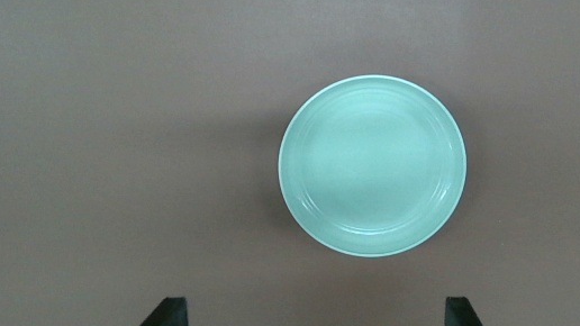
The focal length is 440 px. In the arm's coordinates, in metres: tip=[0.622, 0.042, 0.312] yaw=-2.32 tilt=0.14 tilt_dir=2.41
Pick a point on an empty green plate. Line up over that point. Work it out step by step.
Empty green plate: at (371, 165)
Where the gripper would land: (334, 134)
Offset right in the picture ~ 0.039 m
Offset up in the picture ~ -0.036 m
Picture right, in the arm's axes = (cos(yaw), sin(yaw)) = (cos(-2.32), sin(-2.32)) = (-0.681, -0.732)
Picture up, in the arm's axes = (-sin(yaw), cos(yaw)) = (0.732, -0.681)
Move = offset right * picture right + offset up * picture up = 0.039 * (-0.681, -0.732) + (-0.036) * (0.732, -0.681) = (-0.053, -0.004) m
Target = tip + move = (0.622, 0.042) + (-0.053, -0.004) = (0.569, 0.038) m
Distance to move = sqrt((-0.053)**2 + (-0.004)**2) = 0.053 m
Lined up before the move (within 0.02 m)? 0.053 >= 0.02, so no
